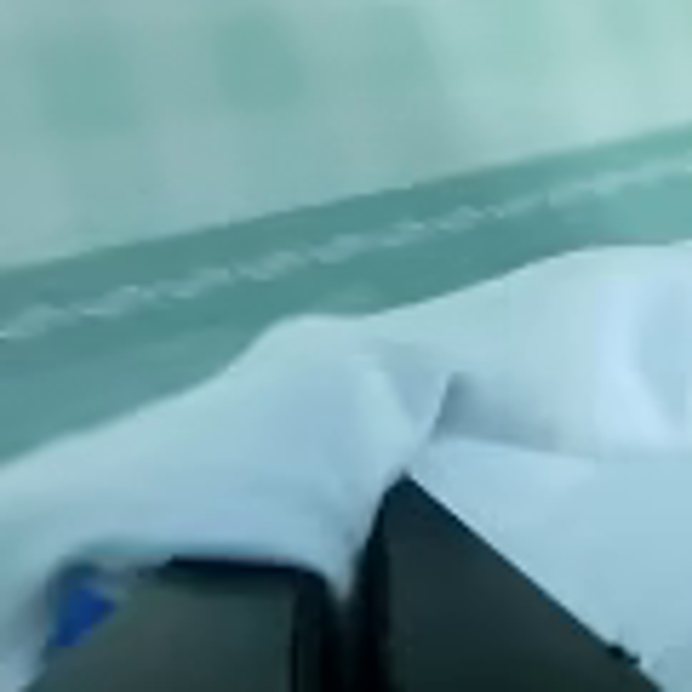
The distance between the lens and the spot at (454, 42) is 0.59 meters.
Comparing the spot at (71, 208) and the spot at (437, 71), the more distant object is the spot at (437, 71).
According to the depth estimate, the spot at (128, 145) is 0.48 meters from the camera.
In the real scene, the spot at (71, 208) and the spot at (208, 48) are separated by 0.09 meters, point to point.
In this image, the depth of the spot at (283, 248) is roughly 0.51 meters.
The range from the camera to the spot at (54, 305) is 0.45 meters.
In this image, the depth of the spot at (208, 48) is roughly 0.51 meters.
